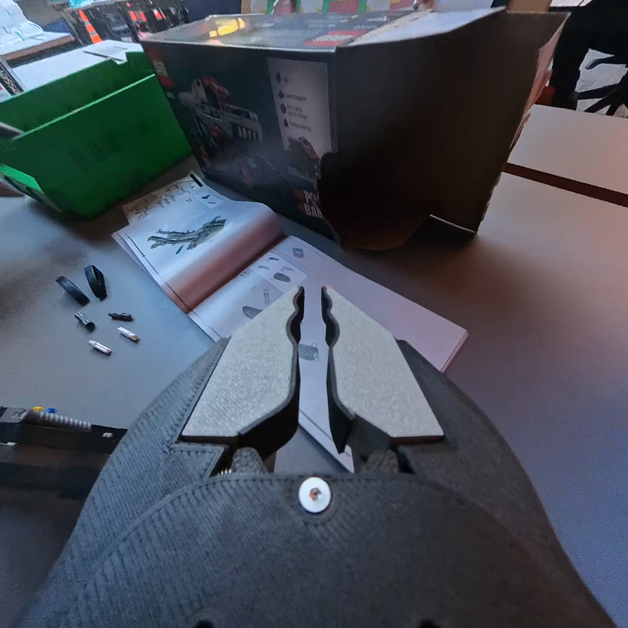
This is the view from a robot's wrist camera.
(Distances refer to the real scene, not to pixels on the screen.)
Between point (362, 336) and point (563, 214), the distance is 28 centimeters.
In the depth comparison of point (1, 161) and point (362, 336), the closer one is point (362, 336).
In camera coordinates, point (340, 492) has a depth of 5 centimeters.
